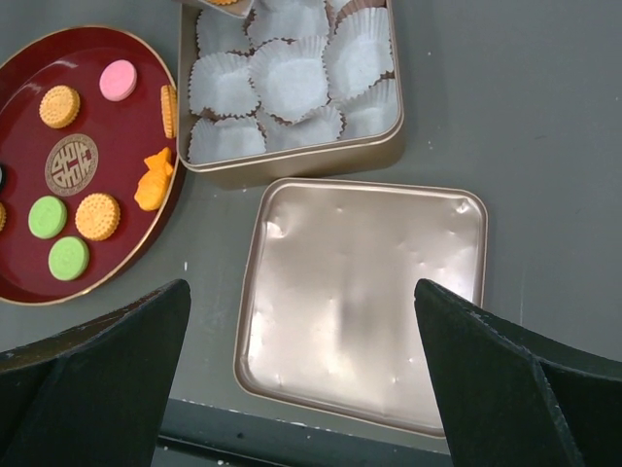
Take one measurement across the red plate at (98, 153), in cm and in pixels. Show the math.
Actual span ~ 28.4 cm
Opposite edges: (91, 27), (91, 289)
Apparent span = 289 - 27 = 262 px
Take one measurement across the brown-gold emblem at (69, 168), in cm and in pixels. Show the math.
Actual span ~ 7.0 cm
Opposite edges: (57, 193), (86, 135)
Apparent span = sqrt((86 - 57)**2 + (193 - 135)**2) = 65 px
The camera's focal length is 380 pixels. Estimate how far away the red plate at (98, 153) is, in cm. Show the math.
Depth = focal length * actual span / apparent span = 380 * 28.4 / 262 = 41.2 cm
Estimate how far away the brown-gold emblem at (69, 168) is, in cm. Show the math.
Depth = focal length * actual span / apparent span = 380 * 7.0 / 65 = 40.9 cm
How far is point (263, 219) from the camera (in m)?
0.343
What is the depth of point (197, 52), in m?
0.361
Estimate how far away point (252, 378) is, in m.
0.321
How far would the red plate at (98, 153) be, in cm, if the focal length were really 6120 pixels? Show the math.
Depth = focal length * actual span / apparent span = 6120 * 28.4 / 262 = 663.4 cm
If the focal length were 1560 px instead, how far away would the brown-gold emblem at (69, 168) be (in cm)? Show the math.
Depth = focal length * actual span / apparent span = 1560 * 7.0 / 65 = 168.0 cm
